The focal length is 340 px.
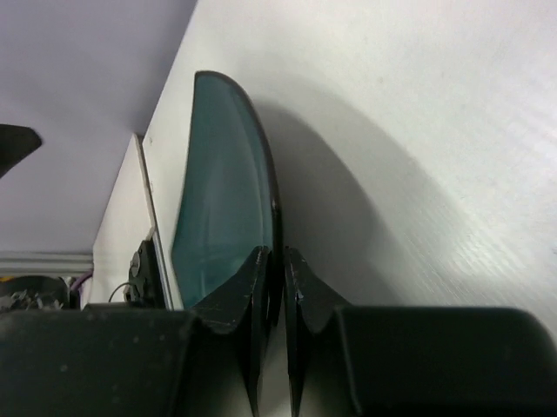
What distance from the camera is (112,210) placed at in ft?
1.82

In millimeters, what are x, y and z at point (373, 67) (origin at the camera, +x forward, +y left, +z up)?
(172, -50, 71)

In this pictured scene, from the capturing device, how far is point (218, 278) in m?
0.22

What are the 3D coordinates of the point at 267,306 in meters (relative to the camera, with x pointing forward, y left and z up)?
(0.123, 0.003, -0.036)

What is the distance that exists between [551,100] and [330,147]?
9.9 centimetres

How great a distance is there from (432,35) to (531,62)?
4.5 cm

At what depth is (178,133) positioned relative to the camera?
37.4cm

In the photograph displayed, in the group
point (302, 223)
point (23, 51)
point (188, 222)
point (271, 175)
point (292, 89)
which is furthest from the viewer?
point (23, 51)

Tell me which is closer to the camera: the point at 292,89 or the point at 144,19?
the point at 292,89

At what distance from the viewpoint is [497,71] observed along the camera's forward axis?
126 millimetres

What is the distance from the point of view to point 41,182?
0.52 m

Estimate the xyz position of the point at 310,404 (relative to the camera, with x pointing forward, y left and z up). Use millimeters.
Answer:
(69, -7, -40)

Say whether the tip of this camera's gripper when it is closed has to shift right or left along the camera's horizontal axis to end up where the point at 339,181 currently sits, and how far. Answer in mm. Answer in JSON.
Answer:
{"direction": "right", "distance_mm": 34}

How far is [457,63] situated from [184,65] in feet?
1.07

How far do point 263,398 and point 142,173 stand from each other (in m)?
0.34

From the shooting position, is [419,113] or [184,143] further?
[184,143]

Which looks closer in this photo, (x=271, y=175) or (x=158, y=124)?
(x=271, y=175)

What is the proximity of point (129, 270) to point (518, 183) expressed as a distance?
1.346ft

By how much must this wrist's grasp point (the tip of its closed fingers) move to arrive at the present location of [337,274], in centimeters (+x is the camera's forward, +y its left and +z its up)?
(2.5, -3.1, -1.4)

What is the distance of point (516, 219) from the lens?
0.12 m

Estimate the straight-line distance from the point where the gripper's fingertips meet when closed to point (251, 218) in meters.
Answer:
0.04

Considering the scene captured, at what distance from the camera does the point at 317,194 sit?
19.2cm

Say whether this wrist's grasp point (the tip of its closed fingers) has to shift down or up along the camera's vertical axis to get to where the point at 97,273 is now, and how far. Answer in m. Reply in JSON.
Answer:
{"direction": "down", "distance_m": 0.093}

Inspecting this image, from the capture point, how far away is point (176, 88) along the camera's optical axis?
1.308 ft

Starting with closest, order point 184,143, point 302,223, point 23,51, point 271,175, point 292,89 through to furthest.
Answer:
point 271,175 < point 302,223 < point 292,89 < point 184,143 < point 23,51

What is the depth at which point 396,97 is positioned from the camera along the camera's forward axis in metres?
0.16

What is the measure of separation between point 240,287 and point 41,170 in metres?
0.53
